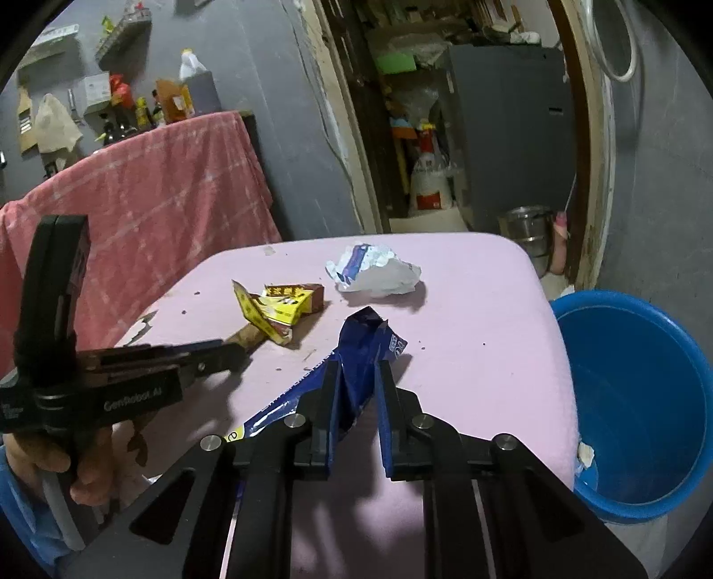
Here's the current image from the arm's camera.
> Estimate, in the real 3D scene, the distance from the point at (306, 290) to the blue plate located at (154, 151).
I can't spot any blue plate.
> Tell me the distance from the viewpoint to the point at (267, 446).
63 mm
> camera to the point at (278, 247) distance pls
349 mm
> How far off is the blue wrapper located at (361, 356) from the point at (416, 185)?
1556 mm
